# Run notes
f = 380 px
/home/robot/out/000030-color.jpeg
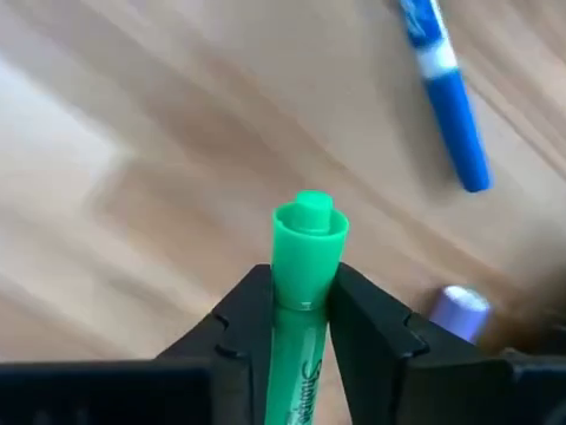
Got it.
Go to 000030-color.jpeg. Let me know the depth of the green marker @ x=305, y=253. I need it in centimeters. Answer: around 8.6 cm
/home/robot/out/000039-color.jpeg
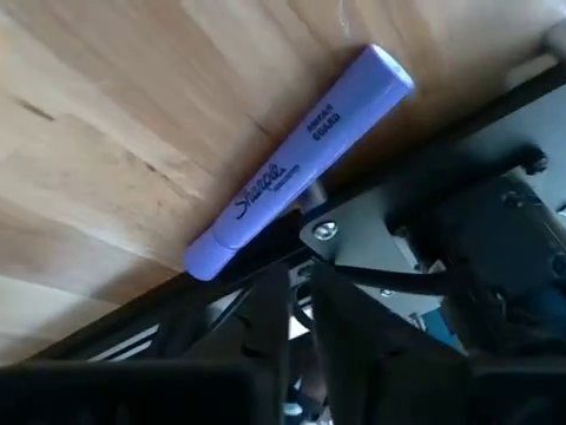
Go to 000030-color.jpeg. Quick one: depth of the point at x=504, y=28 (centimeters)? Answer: around 13.6 cm
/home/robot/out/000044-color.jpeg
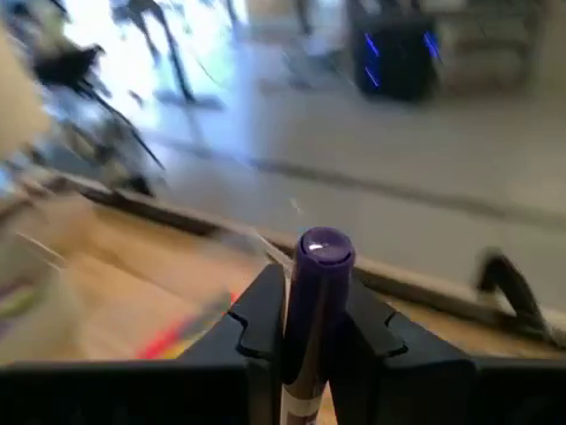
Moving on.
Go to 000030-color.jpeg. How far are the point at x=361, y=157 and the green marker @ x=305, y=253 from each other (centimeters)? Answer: around 7.6 cm
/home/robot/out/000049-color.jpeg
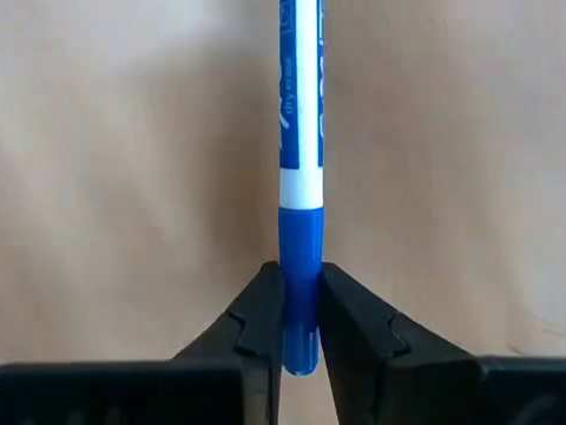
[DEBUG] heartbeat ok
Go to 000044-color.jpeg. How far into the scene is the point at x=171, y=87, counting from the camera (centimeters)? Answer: around 388.2 cm
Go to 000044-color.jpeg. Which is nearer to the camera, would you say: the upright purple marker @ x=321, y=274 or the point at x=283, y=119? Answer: the upright purple marker @ x=321, y=274
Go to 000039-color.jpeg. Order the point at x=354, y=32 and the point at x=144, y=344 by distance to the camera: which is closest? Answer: the point at x=354, y=32
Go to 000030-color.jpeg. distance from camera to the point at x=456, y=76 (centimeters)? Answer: around 13.2 cm
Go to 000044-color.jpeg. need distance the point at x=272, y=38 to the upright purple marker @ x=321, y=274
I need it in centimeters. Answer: around 447.3 cm
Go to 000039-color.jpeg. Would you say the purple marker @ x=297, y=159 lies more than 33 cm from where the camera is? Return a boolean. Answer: false
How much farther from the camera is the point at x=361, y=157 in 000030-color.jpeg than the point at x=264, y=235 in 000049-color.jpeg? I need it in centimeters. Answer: 3.5 cm
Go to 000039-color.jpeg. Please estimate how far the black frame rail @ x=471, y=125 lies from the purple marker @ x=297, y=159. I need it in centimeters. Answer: around 6.4 cm
